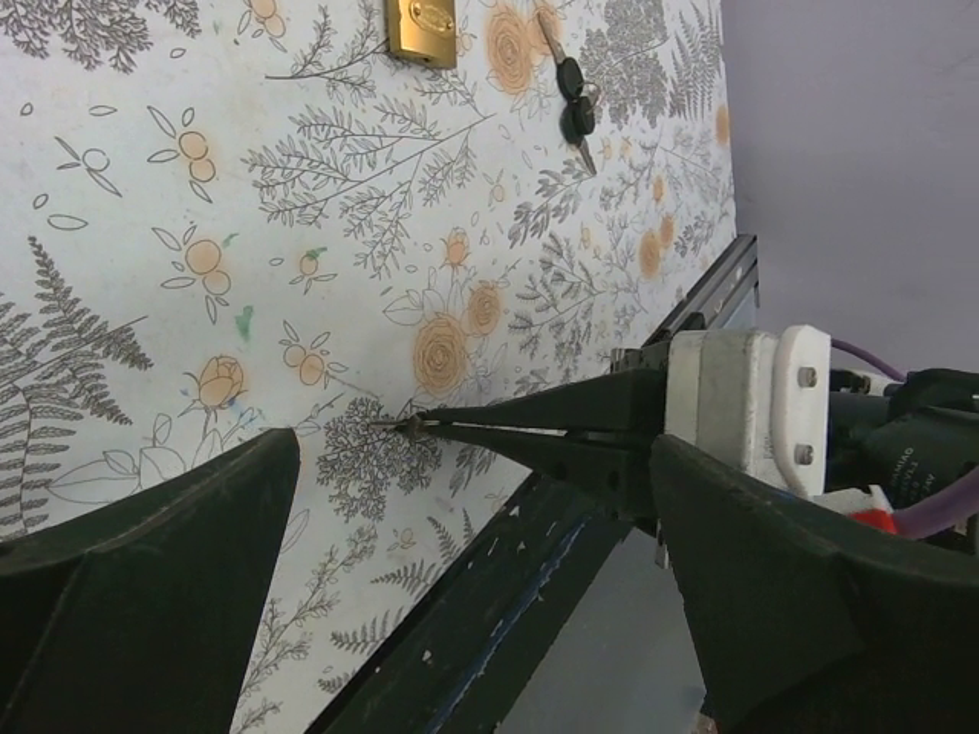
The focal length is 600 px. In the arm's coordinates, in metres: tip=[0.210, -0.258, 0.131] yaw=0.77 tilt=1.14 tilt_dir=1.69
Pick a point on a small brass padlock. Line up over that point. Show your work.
Small brass padlock: pixel (419, 23)
Spot straight below the gripper: (228, 408)
Error right in the image ≈ 0.080 m
Error up in the image ≈ 0.160 m
Image right, in the arm's axes = (cos(yaw), sin(yaw)) = (cos(0.77), sin(0.77)) = (0.718, 0.696)
Image up, in the arm's axes = (-sin(yaw), cos(yaw)) = (-0.696, 0.718)
Move = error right * image right + error up * image up = 0.080 * (0.718, 0.696) + 0.160 * (-0.696, 0.718) = (-0.054, 0.171) m
New position = tip + move = (0.210, -0.258) + (-0.054, 0.171) = (0.156, -0.087) m
Length of the move = sqrt((-0.054)^2 + 0.171^2) = 0.179 m
Lined up before the move (within 0.02 m)? 0.179 >= 0.02, so no
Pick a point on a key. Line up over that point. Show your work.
Key: pixel (569, 72)
Spot straight below the gripper: (228, 408)
Error right in the image ≈ 0.217 m
Error up in the image ≈ 0.187 m
Image right, in the arm's axes = (cos(yaw), sin(yaw)) = (cos(0.77), sin(0.77)) = (0.718, 0.696)
Image up, in the arm's axes = (-sin(yaw), cos(yaw)) = (-0.696, 0.718)
Move = error right * image right + error up * image up = 0.217 * (0.718, 0.696) + 0.187 * (-0.696, 0.718) = (0.026, 0.285) m
New position = tip + move = (0.210, -0.258) + (0.026, 0.285) = (0.236, 0.027) m
Length of the move = sqrt(0.026^2 + 0.285^2) = 0.286 m
Lined up before the move (within 0.02 m)? 0.286 >= 0.02, so no
